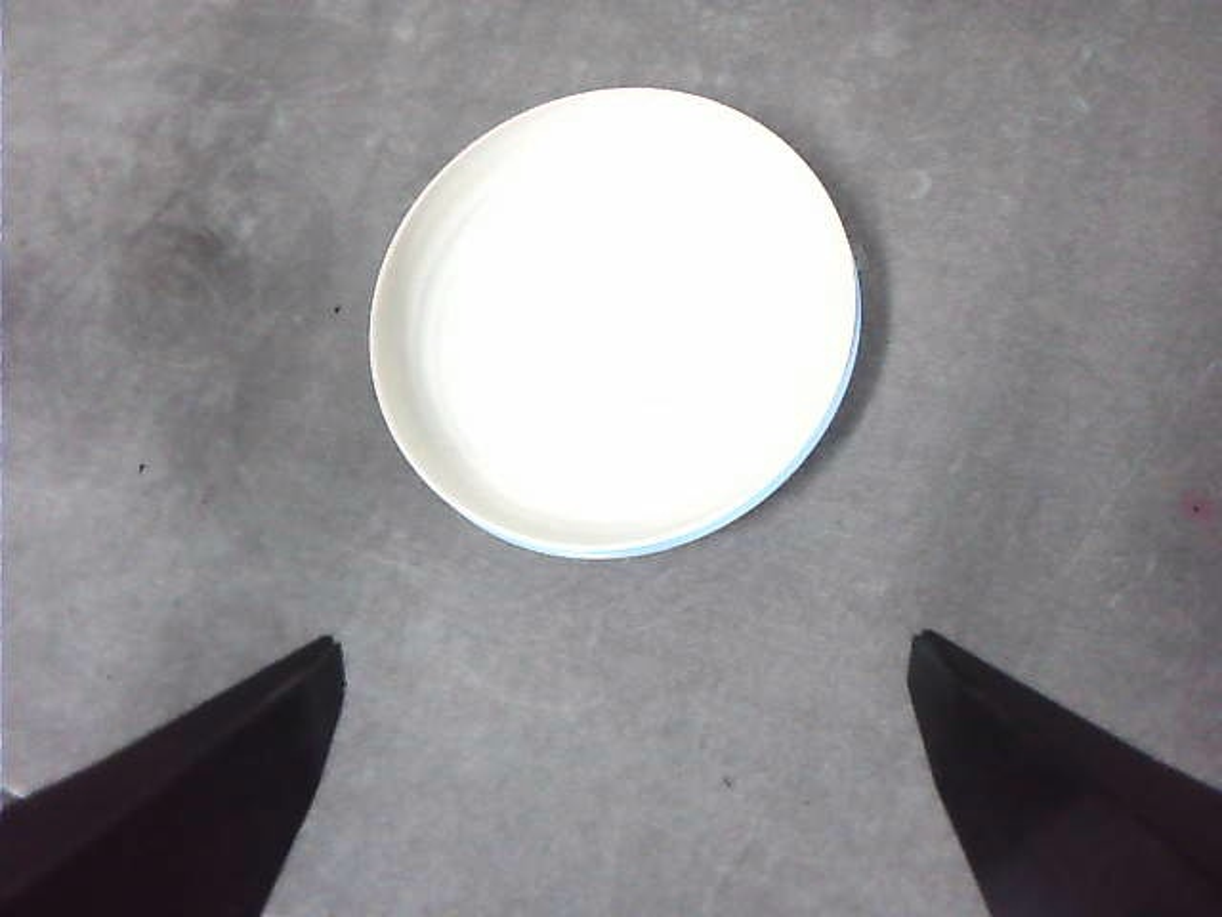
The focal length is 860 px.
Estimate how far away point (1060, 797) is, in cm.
8.7
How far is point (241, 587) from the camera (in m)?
0.389
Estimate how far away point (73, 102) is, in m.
0.523
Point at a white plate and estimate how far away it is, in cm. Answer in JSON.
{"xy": [613, 316], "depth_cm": 37.9}
